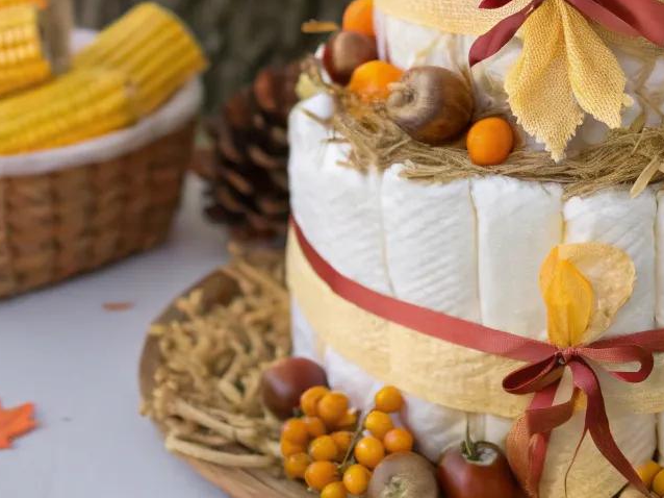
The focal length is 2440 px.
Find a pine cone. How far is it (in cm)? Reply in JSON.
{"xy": [252, 156], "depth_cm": 154.6}
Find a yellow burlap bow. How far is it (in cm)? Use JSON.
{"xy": [559, 26], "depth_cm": 121.5}
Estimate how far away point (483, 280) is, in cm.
123.1
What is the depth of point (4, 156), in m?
1.463
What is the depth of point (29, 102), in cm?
150.1
